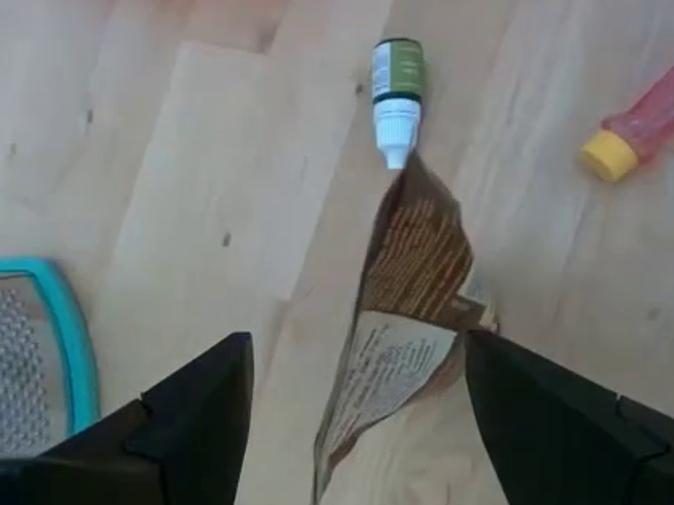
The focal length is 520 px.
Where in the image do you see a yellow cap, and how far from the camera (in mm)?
(610, 156), 174 mm

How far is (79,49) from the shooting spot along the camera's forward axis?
261mm

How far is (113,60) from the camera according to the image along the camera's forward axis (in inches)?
10.01

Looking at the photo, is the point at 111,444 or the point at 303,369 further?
the point at 303,369

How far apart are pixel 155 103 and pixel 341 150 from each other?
9.8 centimetres

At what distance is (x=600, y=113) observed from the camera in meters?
0.19

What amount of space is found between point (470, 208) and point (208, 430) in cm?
15.1

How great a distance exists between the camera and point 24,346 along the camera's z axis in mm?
220

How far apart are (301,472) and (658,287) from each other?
15.0 cm

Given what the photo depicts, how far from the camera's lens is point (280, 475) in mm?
215

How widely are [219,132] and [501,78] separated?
0.396 feet

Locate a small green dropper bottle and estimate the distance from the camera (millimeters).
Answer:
(398, 81), 195 millimeters

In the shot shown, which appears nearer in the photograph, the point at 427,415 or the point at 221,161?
the point at 427,415

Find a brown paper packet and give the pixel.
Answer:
(409, 311)

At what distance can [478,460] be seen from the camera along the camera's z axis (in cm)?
19.4

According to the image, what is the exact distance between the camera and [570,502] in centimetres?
7.3

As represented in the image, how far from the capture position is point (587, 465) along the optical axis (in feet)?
0.23

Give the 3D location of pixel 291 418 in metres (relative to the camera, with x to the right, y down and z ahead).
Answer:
(-0.019, 0.069, 0.215)

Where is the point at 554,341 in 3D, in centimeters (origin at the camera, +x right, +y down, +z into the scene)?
(7.8, 3.2, 19.0)
